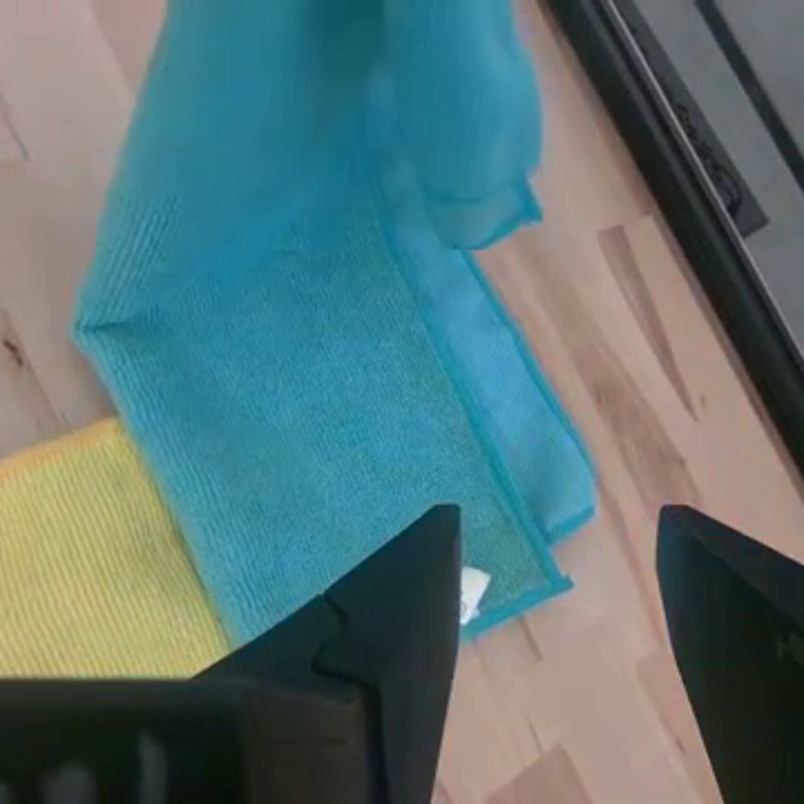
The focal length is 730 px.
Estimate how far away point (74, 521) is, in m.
0.226
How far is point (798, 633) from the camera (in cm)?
6.6
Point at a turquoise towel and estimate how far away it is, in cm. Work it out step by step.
Position in the image: (302, 345)
Opposite edges: (86, 352), (490, 292)
Size in the image = √((490 − 86)² + (352 − 292)²) = 408 px
Actual size ≈ 16.1 cm
Depth = focal length × actual size ÷ size in the image = 730 × 16.1 ÷ 408 = 28.8 cm
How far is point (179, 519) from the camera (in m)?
0.236
